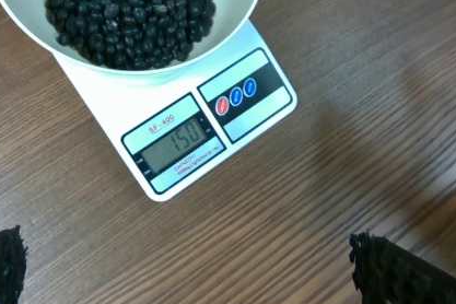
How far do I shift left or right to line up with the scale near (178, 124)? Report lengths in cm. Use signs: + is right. -1.5
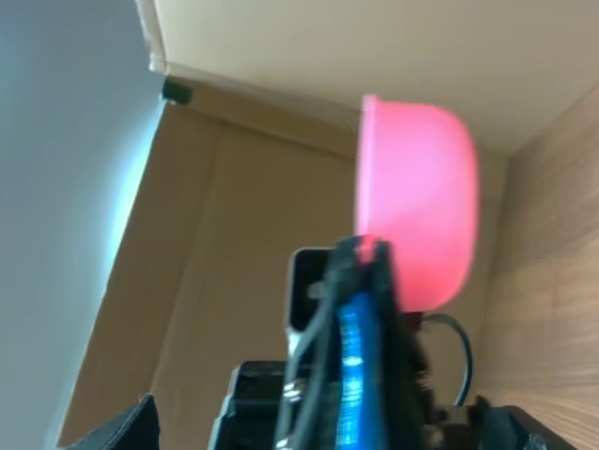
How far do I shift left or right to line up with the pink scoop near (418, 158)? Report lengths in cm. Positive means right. 2.6
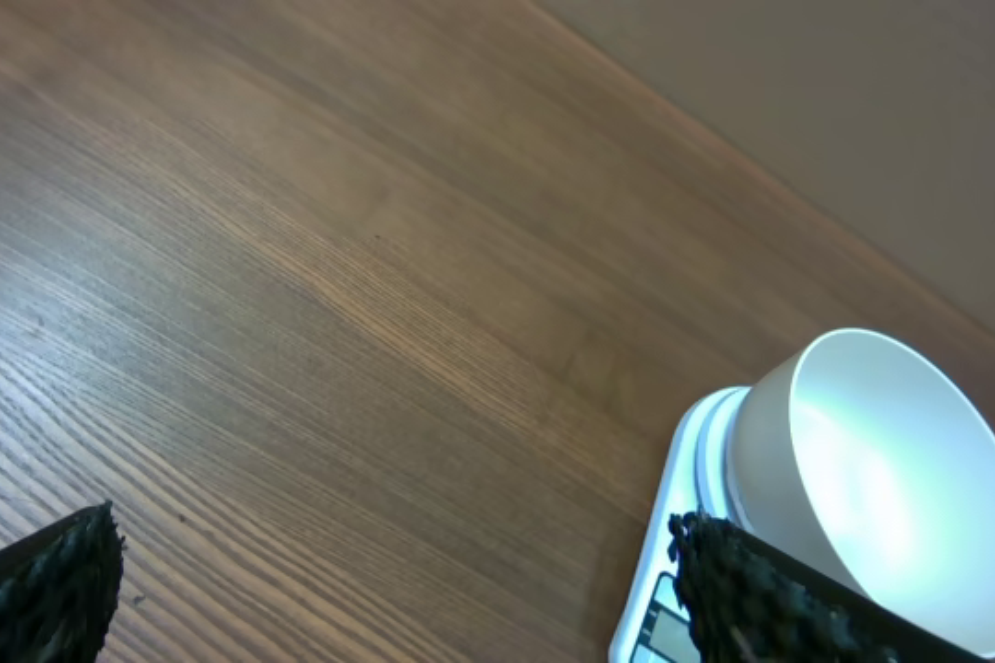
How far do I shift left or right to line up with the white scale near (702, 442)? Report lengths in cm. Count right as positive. 17.5
